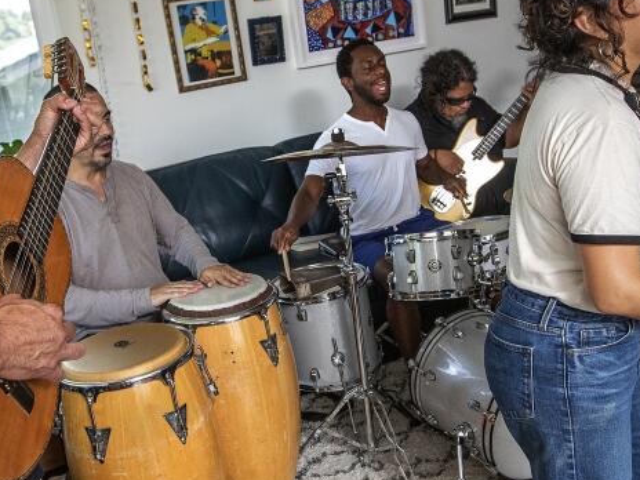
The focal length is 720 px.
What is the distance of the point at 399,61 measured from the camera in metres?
4.56

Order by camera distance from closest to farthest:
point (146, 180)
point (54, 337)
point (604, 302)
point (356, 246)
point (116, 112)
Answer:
point (54, 337) → point (604, 302) → point (146, 180) → point (356, 246) → point (116, 112)

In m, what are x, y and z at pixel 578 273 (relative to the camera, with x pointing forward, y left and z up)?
(1.30, -0.46, -0.06)

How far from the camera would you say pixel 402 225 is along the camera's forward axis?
323 cm

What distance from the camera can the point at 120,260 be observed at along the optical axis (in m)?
2.37

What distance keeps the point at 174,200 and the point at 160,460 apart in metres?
1.99

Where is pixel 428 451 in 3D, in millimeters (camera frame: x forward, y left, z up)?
(2639, -392, -774)

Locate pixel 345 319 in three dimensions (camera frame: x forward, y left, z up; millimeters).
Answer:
(2514, -86, -277)

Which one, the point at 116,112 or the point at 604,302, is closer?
the point at 604,302

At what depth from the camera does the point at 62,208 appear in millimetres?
2328

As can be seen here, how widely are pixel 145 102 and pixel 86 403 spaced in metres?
2.39

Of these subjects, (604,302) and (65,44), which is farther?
(65,44)

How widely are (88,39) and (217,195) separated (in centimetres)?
100

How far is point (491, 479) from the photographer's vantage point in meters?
2.43

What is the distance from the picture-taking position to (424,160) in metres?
3.51

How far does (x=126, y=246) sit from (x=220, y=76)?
6.08ft

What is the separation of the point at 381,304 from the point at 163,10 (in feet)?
6.26

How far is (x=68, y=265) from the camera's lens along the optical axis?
1495 mm

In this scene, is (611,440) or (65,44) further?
(65,44)

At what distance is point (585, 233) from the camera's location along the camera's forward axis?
1.16 meters

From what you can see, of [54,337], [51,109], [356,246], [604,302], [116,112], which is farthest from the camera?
[116,112]

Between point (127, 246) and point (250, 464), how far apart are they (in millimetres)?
822

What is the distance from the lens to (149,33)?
3793 mm
